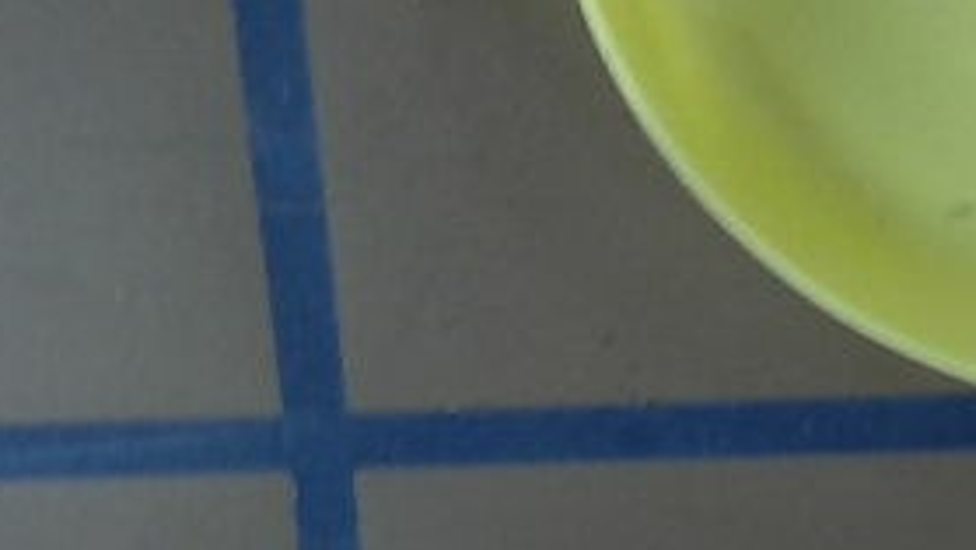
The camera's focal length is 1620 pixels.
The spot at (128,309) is 0.0 cm above the table.
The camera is 22.2 cm above the table.
